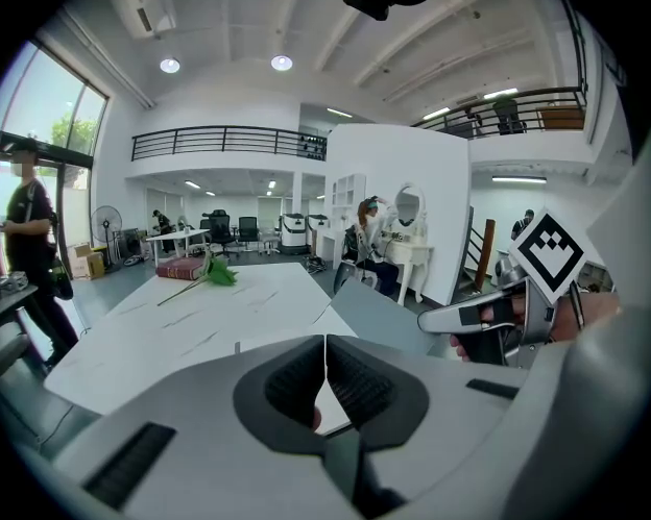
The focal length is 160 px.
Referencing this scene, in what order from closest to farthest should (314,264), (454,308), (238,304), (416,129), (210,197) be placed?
(454,308)
(238,304)
(416,129)
(314,264)
(210,197)

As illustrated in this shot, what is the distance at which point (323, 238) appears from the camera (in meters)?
3.481

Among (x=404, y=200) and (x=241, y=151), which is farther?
(x=241, y=151)

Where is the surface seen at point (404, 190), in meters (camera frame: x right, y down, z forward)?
(1.174, -1.033, 2.093)

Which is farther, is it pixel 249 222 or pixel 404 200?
pixel 249 222

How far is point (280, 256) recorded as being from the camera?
3.891 m

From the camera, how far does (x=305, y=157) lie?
14.218 ft

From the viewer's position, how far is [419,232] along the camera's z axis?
187.3cm

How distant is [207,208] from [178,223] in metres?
1.547

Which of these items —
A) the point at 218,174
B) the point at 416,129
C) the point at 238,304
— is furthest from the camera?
the point at 218,174

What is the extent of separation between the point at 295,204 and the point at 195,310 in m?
4.642

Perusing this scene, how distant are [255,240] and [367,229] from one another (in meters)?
3.126

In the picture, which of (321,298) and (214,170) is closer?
(321,298)

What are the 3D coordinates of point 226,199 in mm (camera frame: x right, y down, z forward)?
(-4630, -2824, 6416)

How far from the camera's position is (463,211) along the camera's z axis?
1420 millimetres

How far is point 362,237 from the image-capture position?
1.648m

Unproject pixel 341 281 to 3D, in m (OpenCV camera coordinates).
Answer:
(0.201, 0.274, 1.956)

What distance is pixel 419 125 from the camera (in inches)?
126.16

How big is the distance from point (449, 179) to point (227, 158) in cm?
485.7

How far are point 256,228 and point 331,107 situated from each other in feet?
15.913

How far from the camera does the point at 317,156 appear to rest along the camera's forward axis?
4.662m

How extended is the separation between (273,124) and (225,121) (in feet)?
4.655

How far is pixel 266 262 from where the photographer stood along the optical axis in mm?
3391
